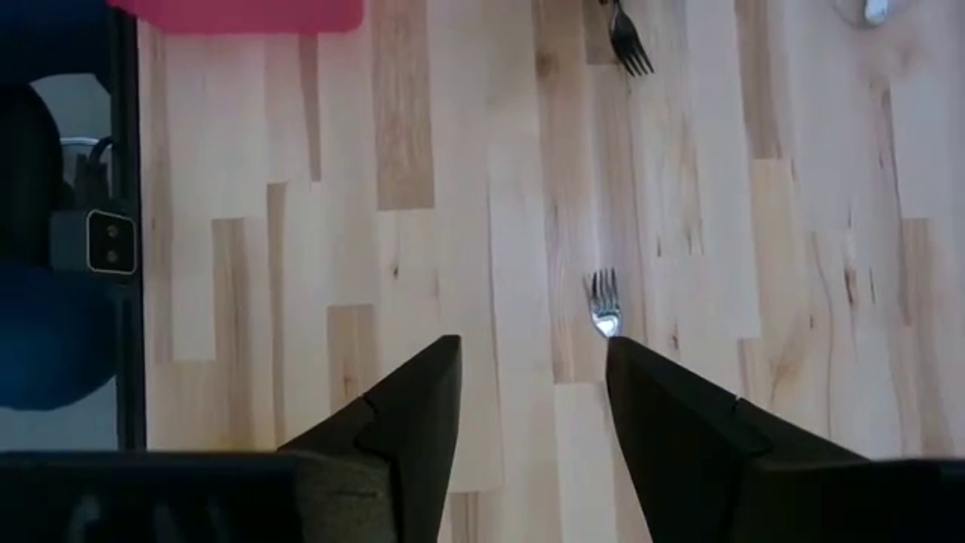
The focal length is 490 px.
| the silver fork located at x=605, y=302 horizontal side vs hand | right |
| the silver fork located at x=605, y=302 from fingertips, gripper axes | 8.3 cm right, 10.7 cm down, 27.0 cm forward |
